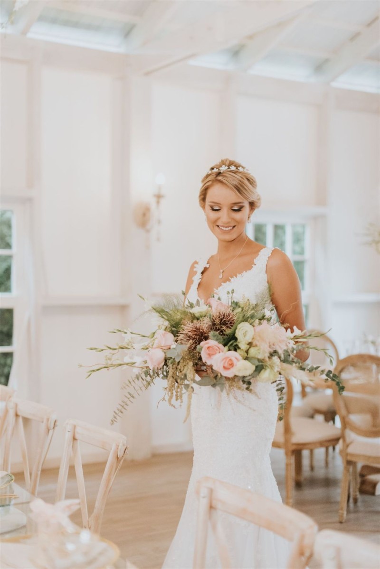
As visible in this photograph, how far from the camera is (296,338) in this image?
2.23 meters

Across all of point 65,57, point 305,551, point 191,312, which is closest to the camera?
point 305,551

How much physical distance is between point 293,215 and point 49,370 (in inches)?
114

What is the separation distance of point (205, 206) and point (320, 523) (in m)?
2.51

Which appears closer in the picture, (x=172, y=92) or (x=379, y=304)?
(x=172, y=92)

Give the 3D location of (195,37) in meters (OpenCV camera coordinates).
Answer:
(0.04, -1.84, 4.93)

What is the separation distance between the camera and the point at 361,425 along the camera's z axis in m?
4.27

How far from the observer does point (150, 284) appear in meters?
5.86

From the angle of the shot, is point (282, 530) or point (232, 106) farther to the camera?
point (232, 106)

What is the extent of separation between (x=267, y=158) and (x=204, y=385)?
4.64m

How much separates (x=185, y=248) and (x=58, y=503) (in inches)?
180

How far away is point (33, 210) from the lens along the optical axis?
532cm

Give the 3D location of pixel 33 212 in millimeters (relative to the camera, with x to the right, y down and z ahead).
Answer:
(-1251, -579, 5312)

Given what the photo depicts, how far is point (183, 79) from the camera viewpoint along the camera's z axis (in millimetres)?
5961

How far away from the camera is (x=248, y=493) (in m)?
1.62

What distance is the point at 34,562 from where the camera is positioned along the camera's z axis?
1636 mm

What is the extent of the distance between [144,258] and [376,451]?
256 cm

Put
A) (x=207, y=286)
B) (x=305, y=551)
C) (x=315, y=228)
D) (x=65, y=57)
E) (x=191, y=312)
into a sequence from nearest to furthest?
1. (x=305, y=551)
2. (x=191, y=312)
3. (x=207, y=286)
4. (x=65, y=57)
5. (x=315, y=228)

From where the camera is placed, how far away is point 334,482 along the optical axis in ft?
16.8

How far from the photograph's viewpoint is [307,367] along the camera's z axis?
84.0 inches

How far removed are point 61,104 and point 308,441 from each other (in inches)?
131

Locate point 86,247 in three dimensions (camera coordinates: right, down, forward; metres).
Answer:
(-0.88, -0.32, 5.66)

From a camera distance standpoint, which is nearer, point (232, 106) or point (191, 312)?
point (191, 312)
